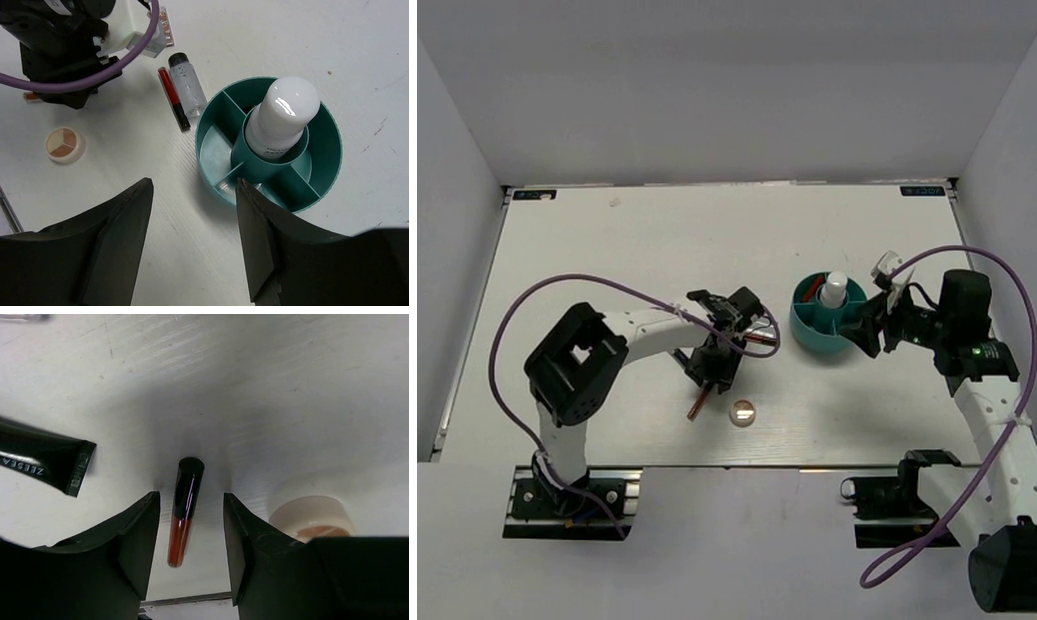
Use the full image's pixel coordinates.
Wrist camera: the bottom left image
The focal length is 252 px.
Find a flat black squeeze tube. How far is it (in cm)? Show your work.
Pixel: (45, 461)
Edges: (35, 477), (48, 431)
Span in the image = √((48 - 35)² + (477 - 431)²) = 48 px
Actual span ≈ 2.4 cm
Distance from the camera = focal length · actual span / span in the image = 252 · 2.4 / 48 = 12.6 cm
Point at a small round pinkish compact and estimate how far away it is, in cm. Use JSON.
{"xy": [312, 514], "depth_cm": 14.5}
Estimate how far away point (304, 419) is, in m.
0.114
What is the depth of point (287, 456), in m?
0.129
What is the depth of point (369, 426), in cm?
11.6
